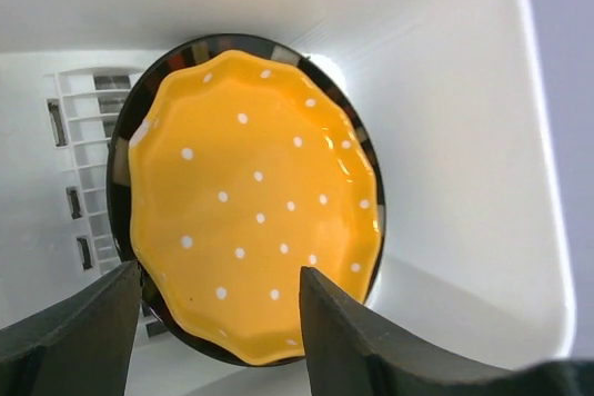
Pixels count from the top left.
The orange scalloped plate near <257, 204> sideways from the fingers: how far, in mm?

Right by 17 mm

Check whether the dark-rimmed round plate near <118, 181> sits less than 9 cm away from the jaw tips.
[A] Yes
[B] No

B

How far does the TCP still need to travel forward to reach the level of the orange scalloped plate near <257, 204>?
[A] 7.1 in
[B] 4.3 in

B

